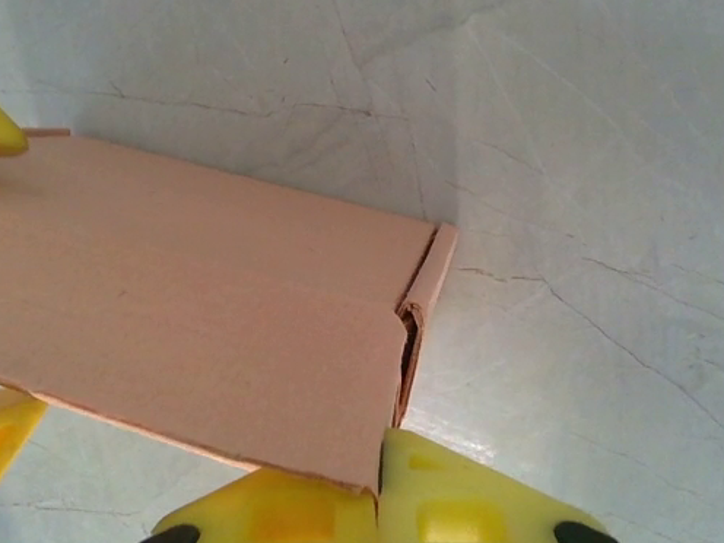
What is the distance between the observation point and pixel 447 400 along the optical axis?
212 mm

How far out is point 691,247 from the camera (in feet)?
0.601

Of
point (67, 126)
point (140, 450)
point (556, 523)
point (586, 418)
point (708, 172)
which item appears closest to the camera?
point (556, 523)

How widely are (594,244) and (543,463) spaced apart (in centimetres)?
8.1

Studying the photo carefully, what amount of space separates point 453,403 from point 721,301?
0.314ft

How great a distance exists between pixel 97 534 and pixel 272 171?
18.5cm

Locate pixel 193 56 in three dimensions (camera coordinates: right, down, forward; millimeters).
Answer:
(-62, -79, 206)

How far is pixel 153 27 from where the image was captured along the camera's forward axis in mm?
207

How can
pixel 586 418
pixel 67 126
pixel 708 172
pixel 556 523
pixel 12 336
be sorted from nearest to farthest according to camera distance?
1. pixel 556 523
2. pixel 12 336
3. pixel 708 172
4. pixel 586 418
5. pixel 67 126

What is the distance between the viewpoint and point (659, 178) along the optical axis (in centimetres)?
18.1

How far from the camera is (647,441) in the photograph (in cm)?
19.9

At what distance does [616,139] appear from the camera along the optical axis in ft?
0.595

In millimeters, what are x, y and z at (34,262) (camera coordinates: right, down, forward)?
(-65, -2, 113)

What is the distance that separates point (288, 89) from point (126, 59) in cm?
6.5

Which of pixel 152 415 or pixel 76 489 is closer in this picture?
pixel 152 415

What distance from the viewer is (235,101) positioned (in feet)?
0.677

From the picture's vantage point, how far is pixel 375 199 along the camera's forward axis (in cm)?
20.3

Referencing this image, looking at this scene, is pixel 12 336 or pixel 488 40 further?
pixel 488 40

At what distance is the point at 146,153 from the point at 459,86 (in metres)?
0.116

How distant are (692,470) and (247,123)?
198 mm

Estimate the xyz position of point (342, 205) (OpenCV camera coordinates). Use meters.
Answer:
(-0.007, -0.023, 0.201)

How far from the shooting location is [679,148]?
17.8 centimetres

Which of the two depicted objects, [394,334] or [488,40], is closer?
[394,334]
